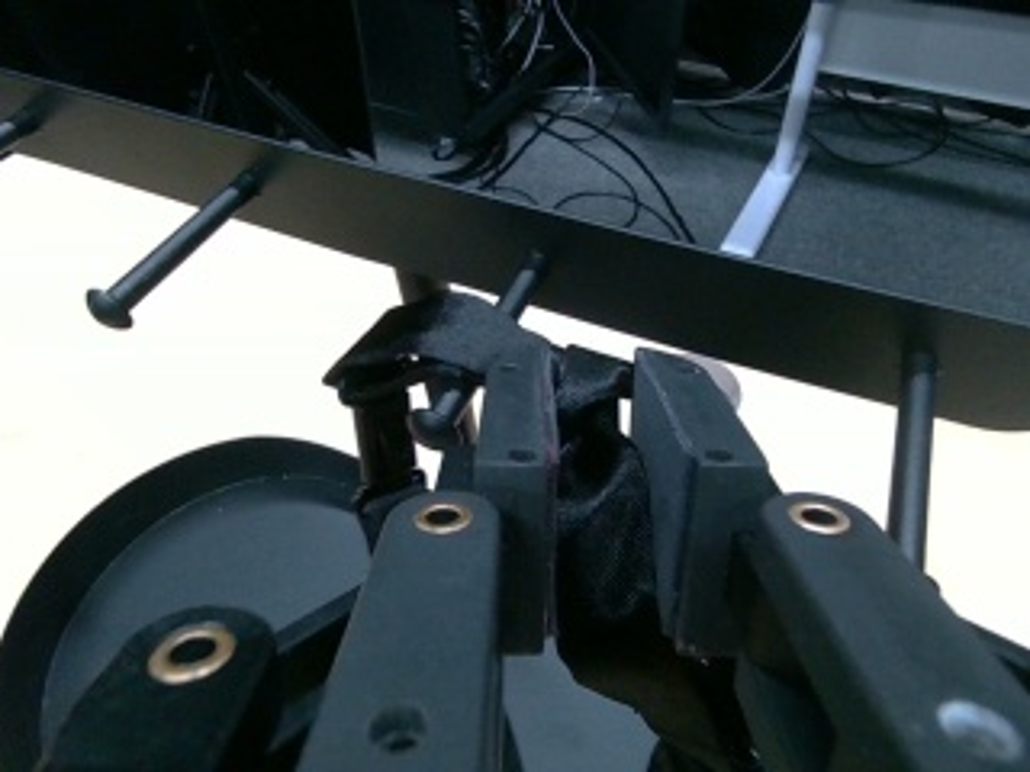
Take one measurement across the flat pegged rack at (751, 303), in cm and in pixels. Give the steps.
True size: about 1.5 cm
Edges: (554, 308), (575, 224)
Size in pixels = sqrt((575 - 554)^2 + (308 - 224)^2) = 87 px
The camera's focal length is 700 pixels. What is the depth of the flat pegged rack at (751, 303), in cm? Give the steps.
Depth = focal length * true size / size in pixels = 700 * 1.5 / 87 = 12.1 cm
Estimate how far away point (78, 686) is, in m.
0.262
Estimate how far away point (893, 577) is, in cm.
6.1
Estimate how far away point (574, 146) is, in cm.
169.7
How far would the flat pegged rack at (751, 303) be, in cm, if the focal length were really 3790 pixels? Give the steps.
Depth = focal length * true size / size in pixels = 3790 * 1.5 / 87 = 65.3 cm
